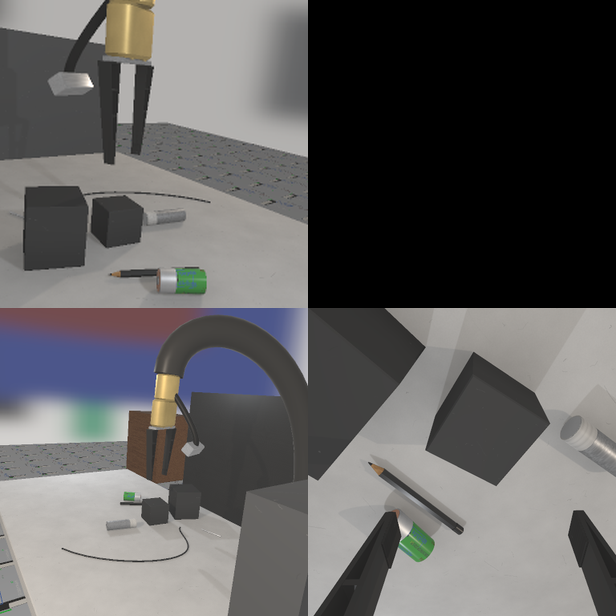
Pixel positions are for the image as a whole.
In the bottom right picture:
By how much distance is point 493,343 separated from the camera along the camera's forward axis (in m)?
0.176

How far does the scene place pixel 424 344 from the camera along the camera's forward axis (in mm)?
179

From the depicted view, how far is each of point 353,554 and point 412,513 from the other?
9.2 cm

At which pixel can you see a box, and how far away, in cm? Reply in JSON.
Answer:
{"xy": [334, 378], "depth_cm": 11.8}

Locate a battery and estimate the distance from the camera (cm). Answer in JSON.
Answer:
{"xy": [601, 449], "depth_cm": 19.3}

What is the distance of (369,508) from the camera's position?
0.263m

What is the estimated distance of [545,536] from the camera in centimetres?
27.6

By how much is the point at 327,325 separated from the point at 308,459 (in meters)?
0.066

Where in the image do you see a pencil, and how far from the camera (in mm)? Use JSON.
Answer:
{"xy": [417, 498], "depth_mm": 244}

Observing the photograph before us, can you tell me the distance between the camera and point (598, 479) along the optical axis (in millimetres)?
234

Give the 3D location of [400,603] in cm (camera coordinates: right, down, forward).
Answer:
(-7.8, 18.0, 35.5)

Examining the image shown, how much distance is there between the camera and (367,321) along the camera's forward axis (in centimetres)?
13.7

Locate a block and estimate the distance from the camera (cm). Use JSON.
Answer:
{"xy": [486, 421], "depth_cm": 15.2}

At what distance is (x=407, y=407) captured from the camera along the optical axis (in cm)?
20.4

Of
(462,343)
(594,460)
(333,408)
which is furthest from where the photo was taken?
(594,460)

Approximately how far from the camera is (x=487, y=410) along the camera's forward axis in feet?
0.486

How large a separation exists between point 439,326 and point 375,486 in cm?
14.4

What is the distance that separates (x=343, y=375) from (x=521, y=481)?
166 millimetres

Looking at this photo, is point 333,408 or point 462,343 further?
point 462,343

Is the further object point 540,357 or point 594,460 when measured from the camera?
point 594,460

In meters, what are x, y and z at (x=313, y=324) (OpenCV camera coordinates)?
(-0.055, -0.051, 0.107)
